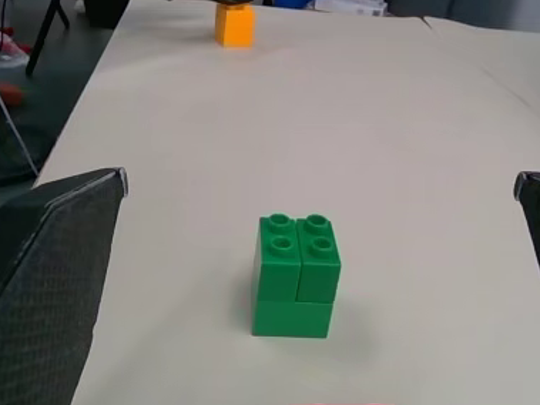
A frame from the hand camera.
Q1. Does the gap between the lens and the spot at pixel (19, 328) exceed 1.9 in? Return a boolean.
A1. True

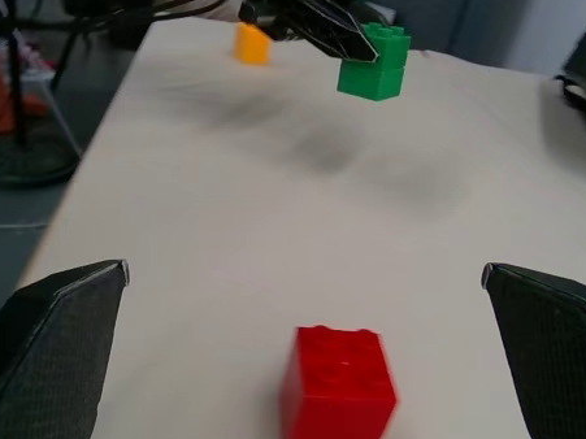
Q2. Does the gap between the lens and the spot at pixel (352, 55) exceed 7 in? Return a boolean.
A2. True

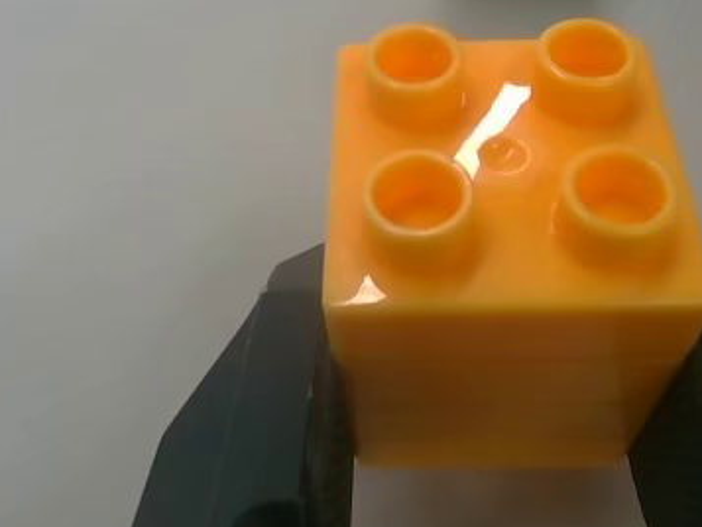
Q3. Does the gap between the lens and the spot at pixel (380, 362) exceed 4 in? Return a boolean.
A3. False

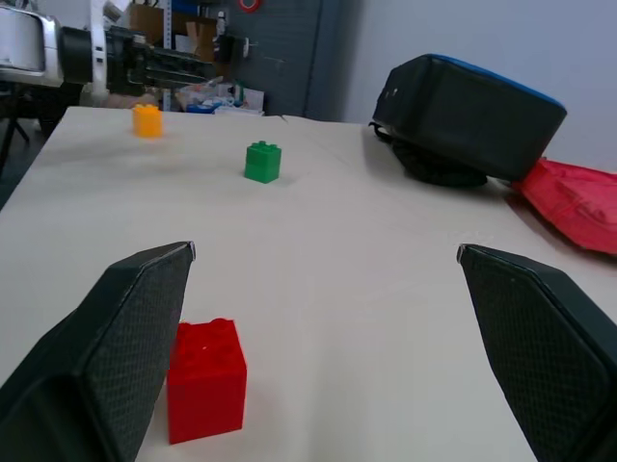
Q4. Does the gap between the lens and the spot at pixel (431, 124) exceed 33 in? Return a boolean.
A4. False

